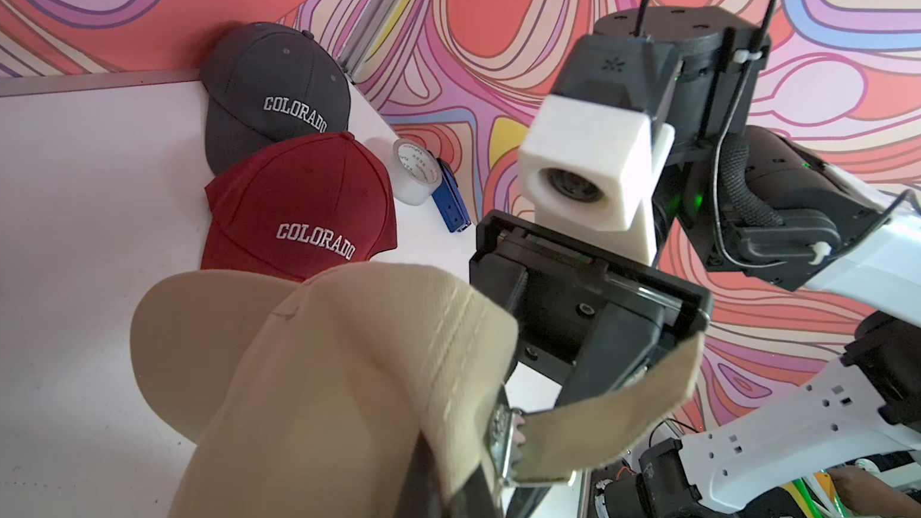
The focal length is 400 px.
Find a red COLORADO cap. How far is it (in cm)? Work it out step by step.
Location: (301, 204)
Edge pixels: (208, 233), (390, 184)
Apparent span = √((390 − 208)² + (233 − 184)²) = 188 px
True span ≈ 18.9 cm
Distance = focal length × true span / apparent span = 400 × 18.9 / 188 = 40.2 cm
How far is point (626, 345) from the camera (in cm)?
15.3
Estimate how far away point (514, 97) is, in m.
0.712
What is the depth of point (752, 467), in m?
0.399
